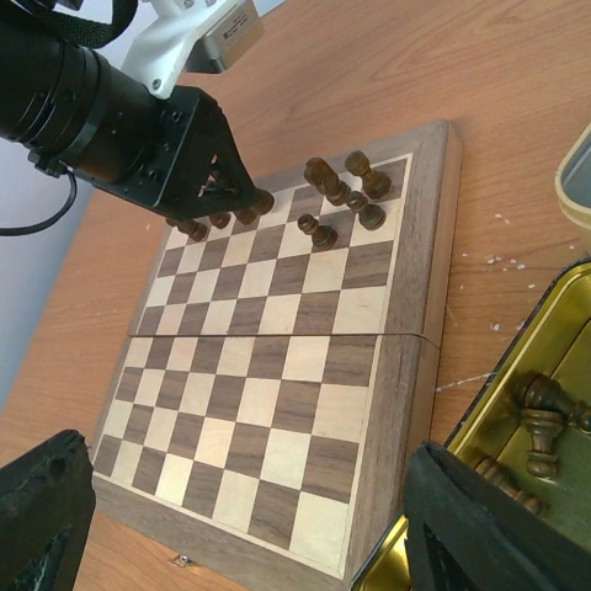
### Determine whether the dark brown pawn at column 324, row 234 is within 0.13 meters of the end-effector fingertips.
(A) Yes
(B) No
B

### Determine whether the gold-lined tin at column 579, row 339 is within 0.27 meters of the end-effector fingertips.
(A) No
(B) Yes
B

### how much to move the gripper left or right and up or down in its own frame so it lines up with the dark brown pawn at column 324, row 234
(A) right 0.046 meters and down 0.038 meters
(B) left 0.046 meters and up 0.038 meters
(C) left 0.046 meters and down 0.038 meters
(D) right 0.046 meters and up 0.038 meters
A

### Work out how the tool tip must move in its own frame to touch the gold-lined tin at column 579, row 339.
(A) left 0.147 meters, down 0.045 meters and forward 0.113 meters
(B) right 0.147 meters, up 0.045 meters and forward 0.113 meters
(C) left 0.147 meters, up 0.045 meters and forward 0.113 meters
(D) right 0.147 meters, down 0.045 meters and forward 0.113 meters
D

